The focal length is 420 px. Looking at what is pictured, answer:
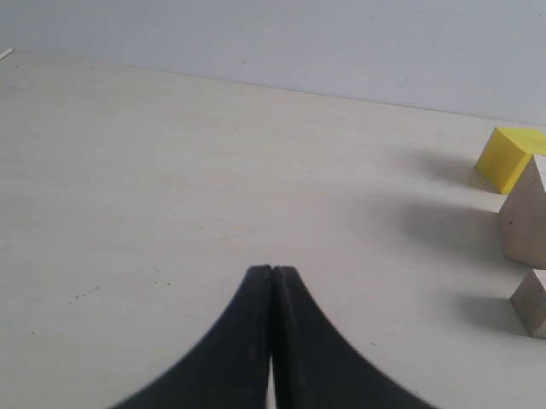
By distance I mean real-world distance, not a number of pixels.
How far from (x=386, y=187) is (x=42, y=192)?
0.356 meters

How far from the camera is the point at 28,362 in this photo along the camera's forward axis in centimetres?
26.3

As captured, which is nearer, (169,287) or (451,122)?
(169,287)

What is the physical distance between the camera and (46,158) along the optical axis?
0.435 metres

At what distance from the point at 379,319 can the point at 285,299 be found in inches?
10.14

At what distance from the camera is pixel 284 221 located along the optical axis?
408 millimetres

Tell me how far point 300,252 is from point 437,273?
0.123 m

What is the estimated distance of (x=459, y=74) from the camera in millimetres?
655

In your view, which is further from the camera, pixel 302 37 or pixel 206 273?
pixel 302 37

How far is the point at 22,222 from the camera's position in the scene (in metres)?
0.357

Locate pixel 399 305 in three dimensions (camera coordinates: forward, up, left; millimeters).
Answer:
(342, -97, -104)

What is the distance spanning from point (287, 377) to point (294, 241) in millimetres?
314

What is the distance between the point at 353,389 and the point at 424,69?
66.2cm

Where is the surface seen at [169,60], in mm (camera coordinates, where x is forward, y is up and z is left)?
(652, 194, 158)

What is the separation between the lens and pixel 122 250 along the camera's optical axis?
1.139 ft

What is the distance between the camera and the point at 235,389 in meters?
0.062

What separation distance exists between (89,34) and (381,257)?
53.3cm

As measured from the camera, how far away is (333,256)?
1.237ft

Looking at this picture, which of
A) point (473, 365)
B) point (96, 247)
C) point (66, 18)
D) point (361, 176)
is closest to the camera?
point (473, 365)

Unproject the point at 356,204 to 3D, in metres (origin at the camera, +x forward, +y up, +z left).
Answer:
(0.445, -0.021, -0.090)

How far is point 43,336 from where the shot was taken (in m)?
0.278

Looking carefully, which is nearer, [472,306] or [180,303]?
[180,303]

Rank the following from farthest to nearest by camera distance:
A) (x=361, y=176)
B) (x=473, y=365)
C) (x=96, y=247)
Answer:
(x=361, y=176) > (x=96, y=247) > (x=473, y=365)
